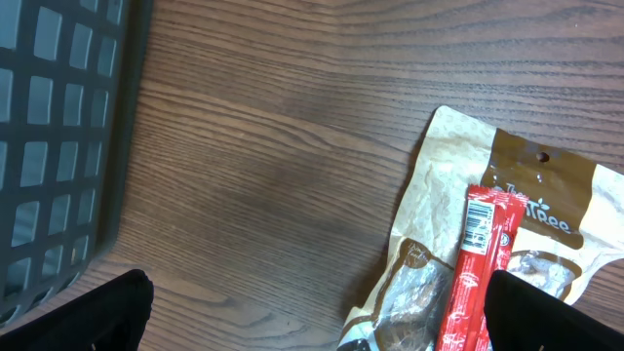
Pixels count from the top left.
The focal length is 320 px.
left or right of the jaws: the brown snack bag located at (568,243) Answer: right
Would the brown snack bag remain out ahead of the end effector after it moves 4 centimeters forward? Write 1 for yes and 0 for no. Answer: 1
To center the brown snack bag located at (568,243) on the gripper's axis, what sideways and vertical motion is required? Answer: right: 16.8 centimeters; down: 5.7 centimeters
